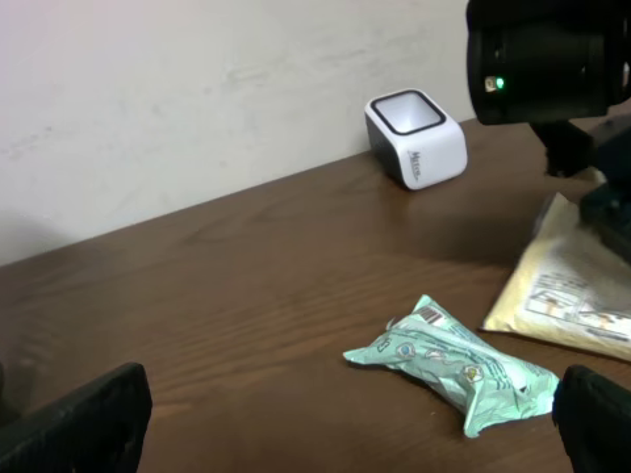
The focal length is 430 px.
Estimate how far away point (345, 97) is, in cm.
58.0
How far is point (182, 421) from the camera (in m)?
0.288
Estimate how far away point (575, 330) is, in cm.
28.3
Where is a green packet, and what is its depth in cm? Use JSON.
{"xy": [498, 388], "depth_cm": 24.1}
